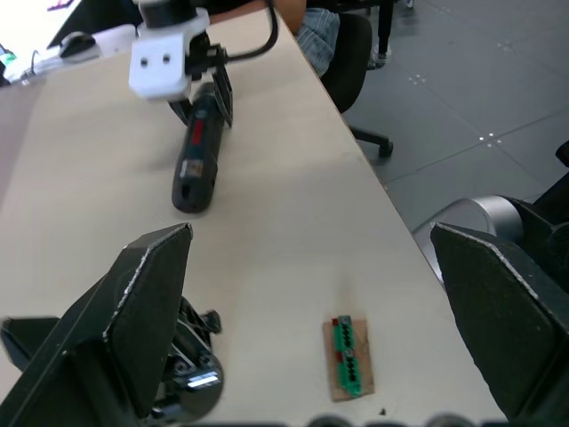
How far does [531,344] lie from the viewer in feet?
0.204

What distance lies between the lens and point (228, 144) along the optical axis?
35.4 cm

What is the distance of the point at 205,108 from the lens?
0.333 meters

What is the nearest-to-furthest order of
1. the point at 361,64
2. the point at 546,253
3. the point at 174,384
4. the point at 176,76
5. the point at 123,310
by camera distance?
the point at 123,310 < the point at 174,384 < the point at 176,76 < the point at 546,253 < the point at 361,64

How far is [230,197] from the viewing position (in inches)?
12.32

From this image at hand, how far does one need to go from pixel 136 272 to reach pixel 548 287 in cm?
7.8

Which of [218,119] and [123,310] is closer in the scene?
[123,310]

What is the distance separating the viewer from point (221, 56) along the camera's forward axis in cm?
28.4

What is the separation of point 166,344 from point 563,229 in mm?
390

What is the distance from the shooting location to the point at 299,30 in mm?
820

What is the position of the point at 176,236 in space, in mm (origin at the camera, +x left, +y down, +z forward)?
(27, 7, 88)

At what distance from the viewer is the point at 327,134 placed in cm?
33.8

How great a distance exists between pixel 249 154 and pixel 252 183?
1.51 inches

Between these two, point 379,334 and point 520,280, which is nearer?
point 520,280

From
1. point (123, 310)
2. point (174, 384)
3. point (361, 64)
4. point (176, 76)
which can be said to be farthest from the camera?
point (361, 64)

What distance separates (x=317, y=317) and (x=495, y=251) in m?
0.174

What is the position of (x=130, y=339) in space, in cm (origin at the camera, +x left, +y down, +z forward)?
(2.8, 2.4, 6.3)

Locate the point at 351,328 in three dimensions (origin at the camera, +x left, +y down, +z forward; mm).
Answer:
(-45, 76, 223)

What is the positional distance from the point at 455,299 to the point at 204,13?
290 mm

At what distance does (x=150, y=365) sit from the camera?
71 mm

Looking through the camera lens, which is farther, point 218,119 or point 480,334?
point 218,119

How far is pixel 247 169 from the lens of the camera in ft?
1.083

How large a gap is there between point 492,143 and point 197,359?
4.219 ft
